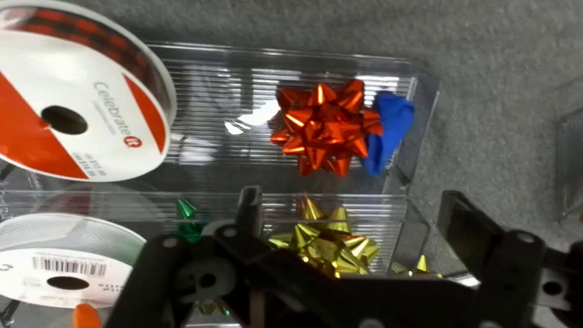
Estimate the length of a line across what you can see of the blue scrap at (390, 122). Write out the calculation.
Physical span ≈ 5.4 cm
Endpoints: (380, 172), (397, 95)
Span in the image = √((397 − 380)² + (172 − 95)²) = 79 px
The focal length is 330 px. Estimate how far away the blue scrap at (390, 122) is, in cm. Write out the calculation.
Depth = focal length × physical span ÷ span in the image = 330 × 5.4 ÷ 79 = 22.6 cm
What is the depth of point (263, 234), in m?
0.205
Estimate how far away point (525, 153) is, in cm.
26.5
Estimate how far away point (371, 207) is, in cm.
24.4
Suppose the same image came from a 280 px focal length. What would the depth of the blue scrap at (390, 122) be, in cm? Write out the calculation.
Depth = focal length × physical span ÷ span in the image = 280 × 5.4 ÷ 79 = 19.1 cm
